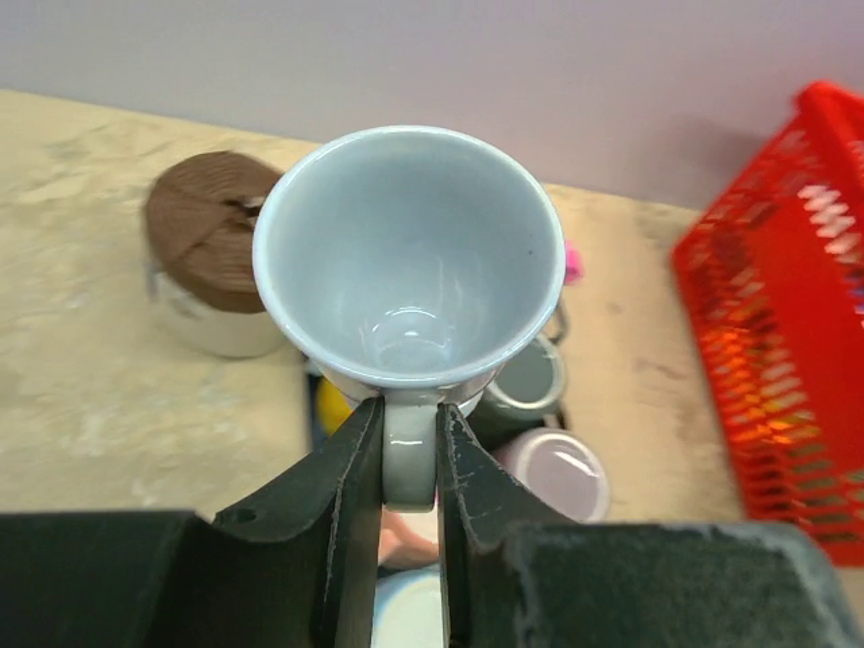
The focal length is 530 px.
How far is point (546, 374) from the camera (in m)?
0.41
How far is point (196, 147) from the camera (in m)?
0.49
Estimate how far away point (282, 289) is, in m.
0.15
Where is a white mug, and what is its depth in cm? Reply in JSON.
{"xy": [409, 243], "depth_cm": 18.8}
